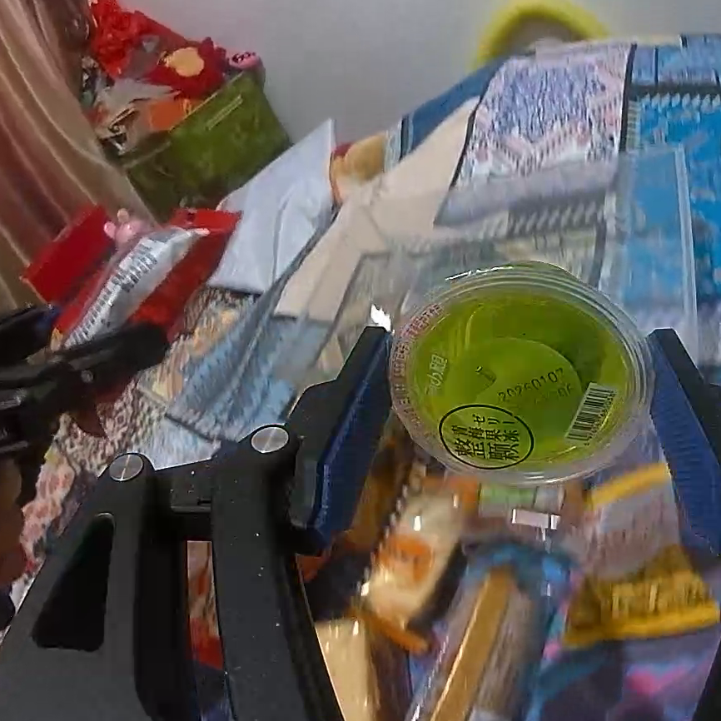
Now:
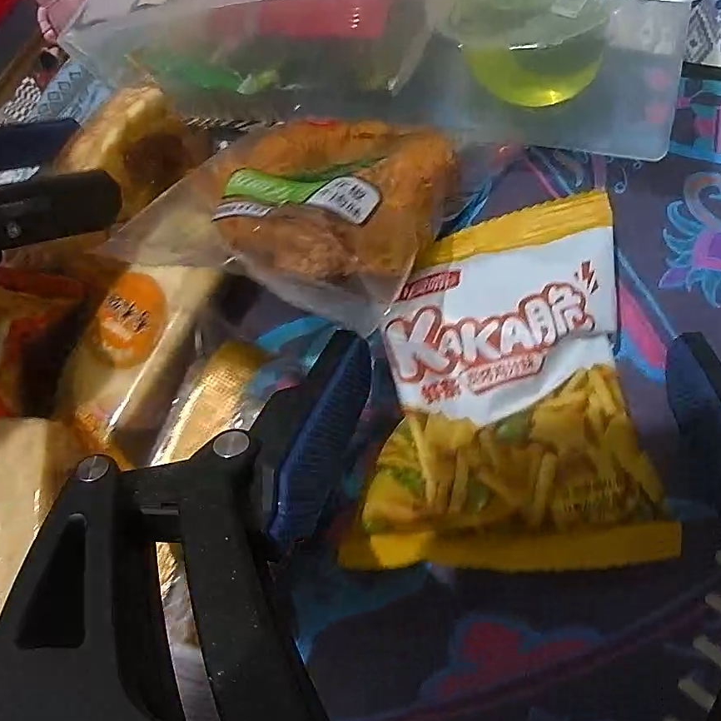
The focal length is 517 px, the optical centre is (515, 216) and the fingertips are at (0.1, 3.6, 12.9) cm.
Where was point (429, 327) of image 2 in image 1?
[590, 538]
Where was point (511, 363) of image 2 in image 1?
[632, 548]
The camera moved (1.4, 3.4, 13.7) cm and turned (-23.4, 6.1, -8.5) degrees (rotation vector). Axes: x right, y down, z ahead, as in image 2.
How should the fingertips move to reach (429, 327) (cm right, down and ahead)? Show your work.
Match in image 1: (590, 538)
Lens distortion: too large to triangulate
Depth by eye ≈ 11.0 cm
Right of the camera = (x - centre x) × depth / focal length = (429 - 515) × 11.0 / 517 = -1.8 cm
Down from the camera = (y - centre y) × depth / focal length = (327 - 216) × 11.0 / 517 = 2.4 cm
From the fingertips = (right, down, depth) - fingertips = (-1.8, 2.4, 11.0) - (0.1, 3.6, 12.9) = (-1.9, -1.2, -1.9) cm
Between the fingers? maybe
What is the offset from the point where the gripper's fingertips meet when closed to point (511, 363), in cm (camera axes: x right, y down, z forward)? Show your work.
Match in image 1: (632, 548)
Lens distortion: too large to triangulate
Depth by eye ≈ 10.5 cm
Right of the camera = (x - centre x) × depth / focal length = (511 - 515) × 10.5 / 517 = -0.1 cm
Down from the camera = (y - centre y) × depth / focal length = (363 - 216) × 10.5 / 517 = 3.0 cm
From the fingertips = (right, down, depth) - fingertips = (-0.1, 3.0, 10.5) - (0.1, 3.6, 12.9) = (-0.2, -0.6, -2.4) cm
Between the fingers? maybe
